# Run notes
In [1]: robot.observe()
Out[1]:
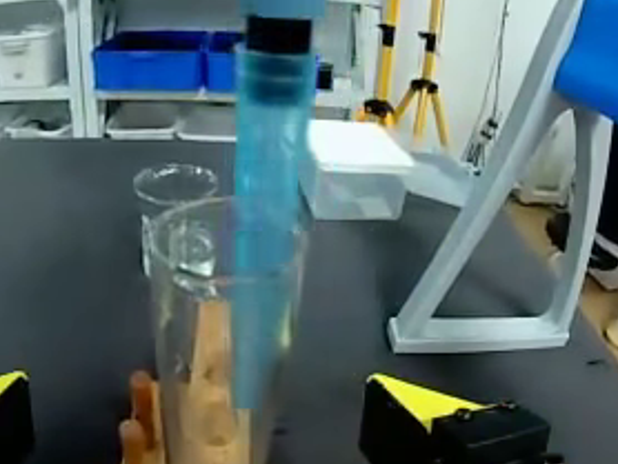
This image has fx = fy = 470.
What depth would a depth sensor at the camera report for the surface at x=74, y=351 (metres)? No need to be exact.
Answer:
About 0.29 m
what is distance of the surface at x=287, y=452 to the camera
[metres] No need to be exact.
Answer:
About 0.25 m
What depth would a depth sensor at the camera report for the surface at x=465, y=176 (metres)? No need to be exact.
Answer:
About 0.54 m
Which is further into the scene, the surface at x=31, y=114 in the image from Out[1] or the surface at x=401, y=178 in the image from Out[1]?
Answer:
The surface at x=31, y=114 in the image from Out[1]
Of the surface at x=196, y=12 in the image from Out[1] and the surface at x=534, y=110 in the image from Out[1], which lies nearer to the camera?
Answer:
The surface at x=534, y=110 in the image from Out[1]
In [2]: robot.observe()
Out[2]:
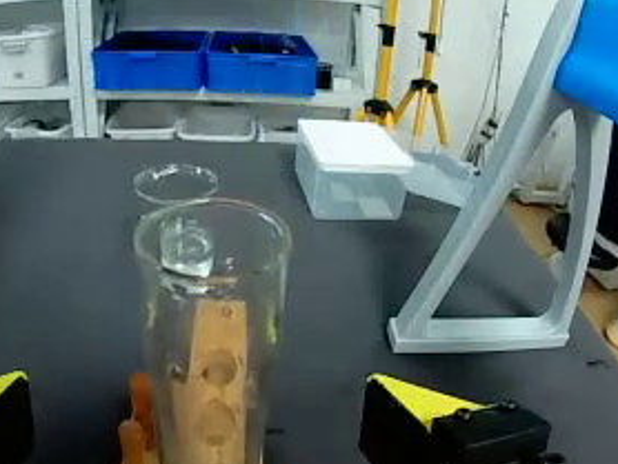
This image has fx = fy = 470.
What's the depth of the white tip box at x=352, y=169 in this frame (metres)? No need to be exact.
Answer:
About 0.46 m
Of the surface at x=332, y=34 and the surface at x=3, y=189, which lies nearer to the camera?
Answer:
The surface at x=3, y=189
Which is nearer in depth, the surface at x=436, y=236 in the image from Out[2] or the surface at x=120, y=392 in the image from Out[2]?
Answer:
The surface at x=120, y=392 in the image from Out[2]
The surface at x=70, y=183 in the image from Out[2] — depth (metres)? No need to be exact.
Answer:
About 0.50 m
